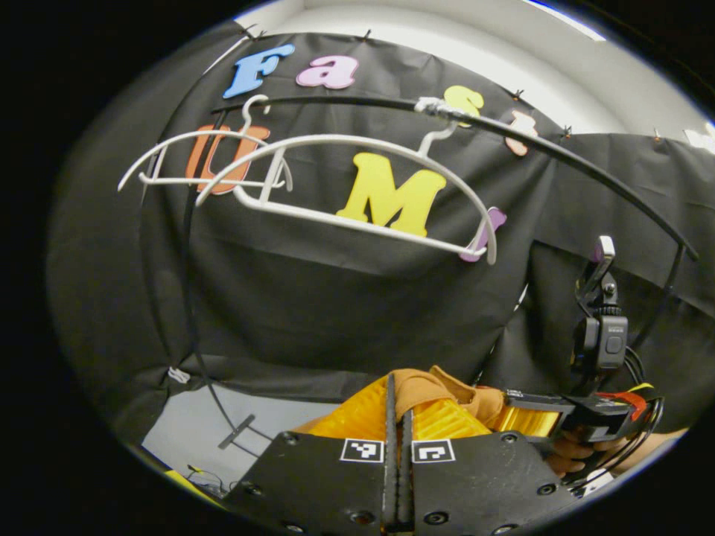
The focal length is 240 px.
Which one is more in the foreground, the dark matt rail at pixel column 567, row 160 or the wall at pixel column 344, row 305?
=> The dark matt rail is the nearer one.
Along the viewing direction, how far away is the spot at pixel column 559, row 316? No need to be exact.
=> I'd say 72 cm.
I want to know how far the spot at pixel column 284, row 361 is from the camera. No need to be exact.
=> Around 101 cm.
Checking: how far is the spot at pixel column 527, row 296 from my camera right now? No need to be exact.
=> 91 cm from the camera.
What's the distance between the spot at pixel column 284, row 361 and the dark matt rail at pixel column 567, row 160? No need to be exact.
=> Roughly 120 cm.
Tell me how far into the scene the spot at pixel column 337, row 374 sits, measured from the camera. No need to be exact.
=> Close to 108 cm.
